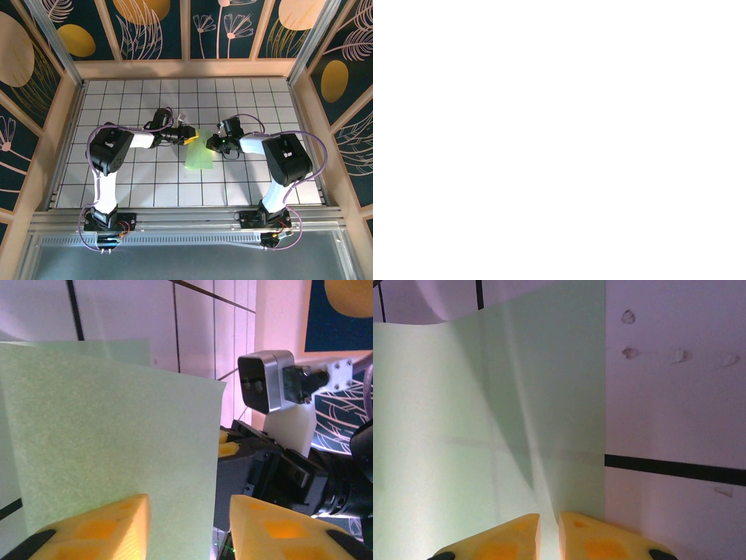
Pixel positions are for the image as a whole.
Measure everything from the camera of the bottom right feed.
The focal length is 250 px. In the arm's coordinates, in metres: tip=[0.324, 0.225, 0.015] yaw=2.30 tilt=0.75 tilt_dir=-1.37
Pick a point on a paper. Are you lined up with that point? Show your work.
Paper: at (438, 419)
Where the gripper would land, going straight down: (556, 522)
Error right in the image ≈ -0.079 m
Error up in the image ≈ 0.038 m
Image right, in the arm's axes = (cos(yaw), sin(yaw)) = (cos(2.30), sin(2.30)) = (-0.666, 0.746)
Image up, in the arm's axes = (-sin(yaw), cos(yaw)) = (-0.746, -0.666)
Move = error right * image right + error up * image up = -0.079 * (-0.666, 0.746) + 0.038 * (-0.746, -0.666) = (0.024, -0.084) m
Goal = tip + move = (0.324, 0.225) + (0.024, -0.084) = (0.348, 0.141) m
Length of the move = sqrt(0.024^2 + (-0.084)^2) = 0.087 m
Lined up (within 0.02 m)? 0.087 >= 0.02, so no
